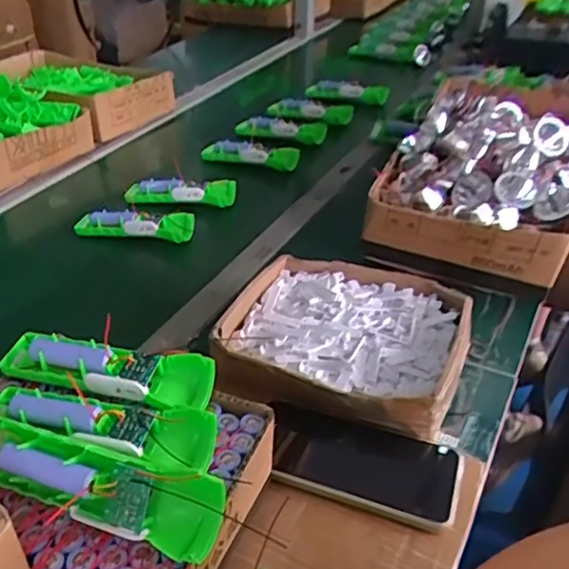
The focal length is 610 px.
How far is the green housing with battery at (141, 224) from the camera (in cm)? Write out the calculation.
Opposite edges: (74, 224), (194, 230)
Physical size ≈ 16.4 cm
Size in the image = √((194 − 74)² + (230 − 224)²) = 120 px
Depth = focal length × physical size / size in the image = 610 × 16.4 / 120 = 83.4 cm
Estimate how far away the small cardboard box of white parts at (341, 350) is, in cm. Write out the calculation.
Opposite edges: (215, 323), (459, 383)
Physical size ≈ 24.1 cm
Size in the image = √((459 − 215)² + (383 − 323)²) = 251 px
Depth = focal length × physical size / size in the image = 610 × 24.1 / 251 = 58.6 cm
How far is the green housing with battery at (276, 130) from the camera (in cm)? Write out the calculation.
Opposite edges: (236, 125), (326, 136)
Physical size ≈ 16.7 cm
Size in the image = √((326 − 236)² + (136 − 125)²) = 91 px
Depth = focal length × physical size / size in the image = 610 × 16.7 / 91 = 111.9 cm
